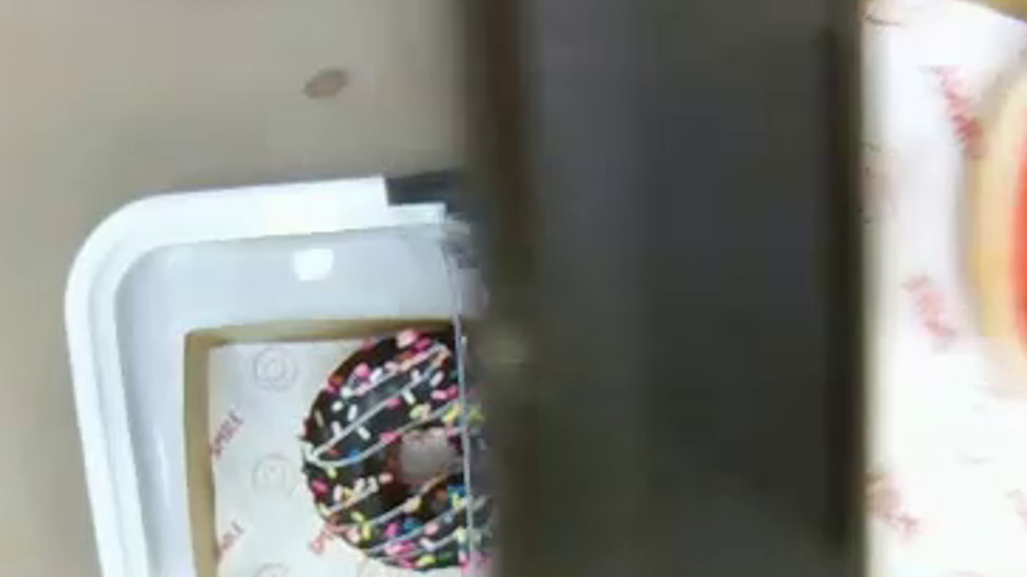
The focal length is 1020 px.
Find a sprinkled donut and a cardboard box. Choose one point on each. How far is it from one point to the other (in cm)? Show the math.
Sprinkled donut: at (386, 403), depth: about 37.4 cm
Cardboard box: at (298, 332), depth: about 39.9 cm
Difference across the image: about 4.5 cm
Depth difference = 39.9 - 37.4 = 2.5 cm
Total distance = sqrt(difference across the image^2 + depth difference^2) = sqrt(4.5^2 + 2.5^2) = 5.1 cm
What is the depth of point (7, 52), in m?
0.382
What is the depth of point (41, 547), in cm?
42.6
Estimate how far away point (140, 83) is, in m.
0.387
